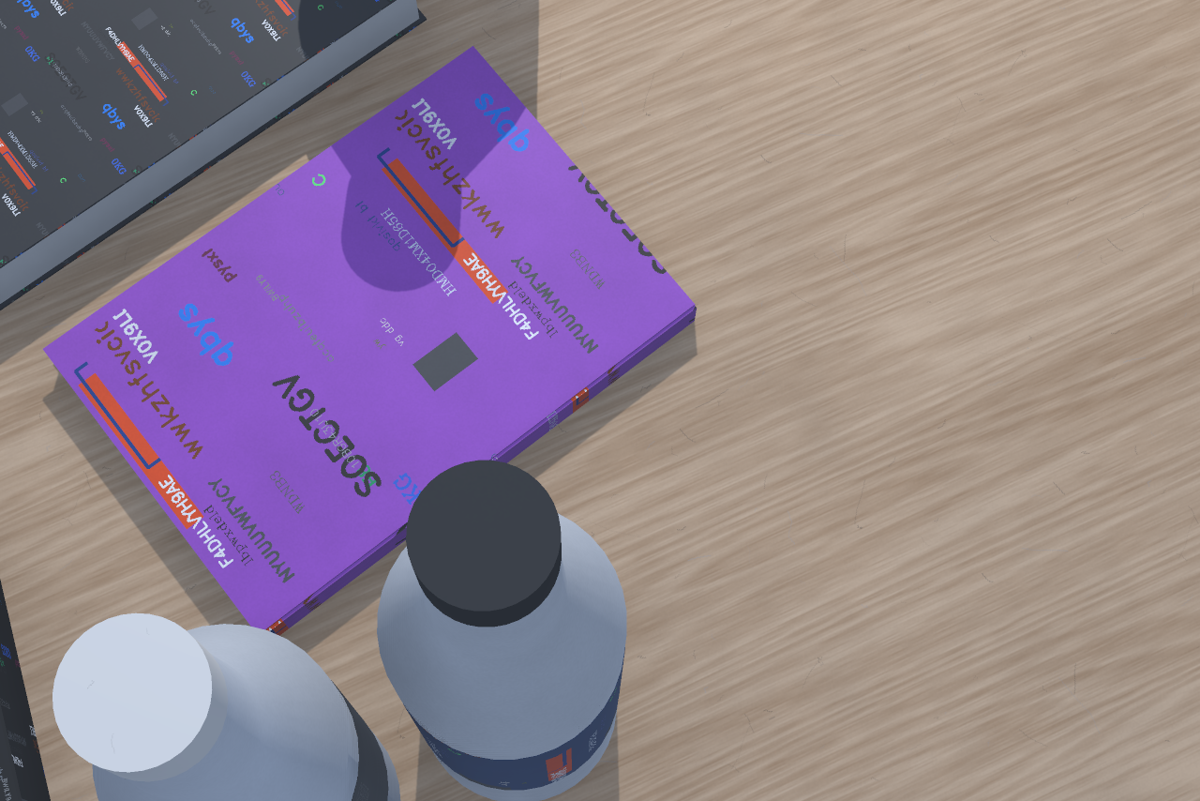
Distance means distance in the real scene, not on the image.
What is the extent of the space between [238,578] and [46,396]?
0.305 ft

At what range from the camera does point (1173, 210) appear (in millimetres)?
645

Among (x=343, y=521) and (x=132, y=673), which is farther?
(x=343, y=521)

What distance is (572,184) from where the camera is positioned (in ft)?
2.068

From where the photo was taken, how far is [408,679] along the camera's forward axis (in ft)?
1.468

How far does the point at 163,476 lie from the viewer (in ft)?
1.970

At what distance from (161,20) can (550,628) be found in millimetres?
307

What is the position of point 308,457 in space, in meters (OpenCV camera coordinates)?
(-0.091, 0.018, 0.603)

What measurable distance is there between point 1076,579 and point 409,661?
0.835ft

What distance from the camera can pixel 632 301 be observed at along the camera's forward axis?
619mm

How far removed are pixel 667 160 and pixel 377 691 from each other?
0.657 feet

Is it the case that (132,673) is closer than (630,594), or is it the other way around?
(132,673)

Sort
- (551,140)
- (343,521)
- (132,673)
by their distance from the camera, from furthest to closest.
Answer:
(551,140), (343,521), (132,673)

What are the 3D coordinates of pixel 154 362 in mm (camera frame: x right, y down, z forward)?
(-141, -12, 611)

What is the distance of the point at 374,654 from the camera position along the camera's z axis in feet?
1.964

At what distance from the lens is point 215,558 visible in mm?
593

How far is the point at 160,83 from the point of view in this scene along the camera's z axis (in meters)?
0.626
